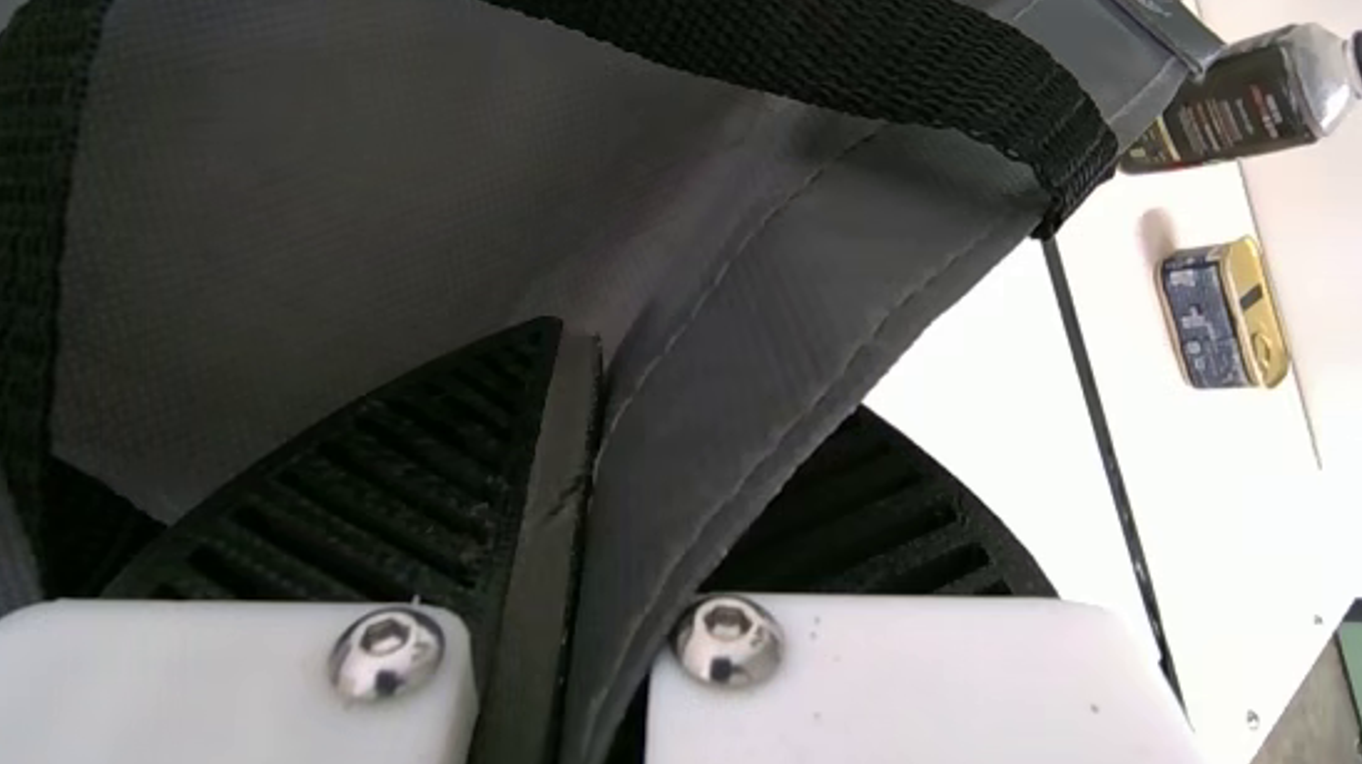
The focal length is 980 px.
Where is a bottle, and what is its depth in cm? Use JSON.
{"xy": [1278, 90], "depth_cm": 55.7}
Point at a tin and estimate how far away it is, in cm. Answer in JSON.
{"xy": [1218, 302], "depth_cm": 63.9}
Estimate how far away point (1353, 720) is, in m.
2.180
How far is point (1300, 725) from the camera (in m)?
2.004
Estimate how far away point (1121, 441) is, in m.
0.602
